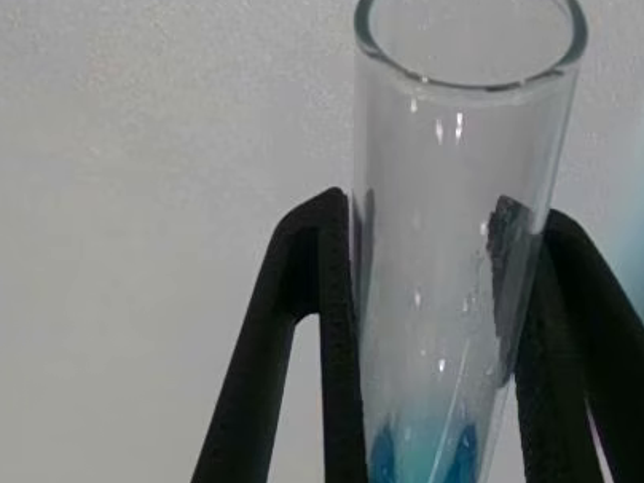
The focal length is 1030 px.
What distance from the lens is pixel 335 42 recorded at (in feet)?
0.684

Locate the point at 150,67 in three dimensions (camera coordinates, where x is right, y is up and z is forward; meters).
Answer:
(-0.038, 0.039, 0.231)

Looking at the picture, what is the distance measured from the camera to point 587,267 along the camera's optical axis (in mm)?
117

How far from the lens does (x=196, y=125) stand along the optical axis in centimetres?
23.6

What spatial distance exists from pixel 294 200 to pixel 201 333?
0.204 ft

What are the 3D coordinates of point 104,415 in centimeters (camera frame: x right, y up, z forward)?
(-6.9, -5.5, 32.8)

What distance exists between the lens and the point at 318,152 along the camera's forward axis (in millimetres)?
228

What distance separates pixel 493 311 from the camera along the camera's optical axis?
0.113 meters

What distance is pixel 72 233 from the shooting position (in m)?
0.277

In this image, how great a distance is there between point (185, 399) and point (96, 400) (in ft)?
0.116

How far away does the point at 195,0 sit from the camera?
0.215m

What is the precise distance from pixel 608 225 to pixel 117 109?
115 millimetres

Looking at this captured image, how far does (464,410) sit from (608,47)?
9.3 centimetres

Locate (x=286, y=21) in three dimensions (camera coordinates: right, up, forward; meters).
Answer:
(-0.007, 0.045, 0.210)

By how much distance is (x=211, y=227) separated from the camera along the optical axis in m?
0.255

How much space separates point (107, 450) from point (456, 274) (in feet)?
0.835

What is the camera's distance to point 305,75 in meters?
0.216
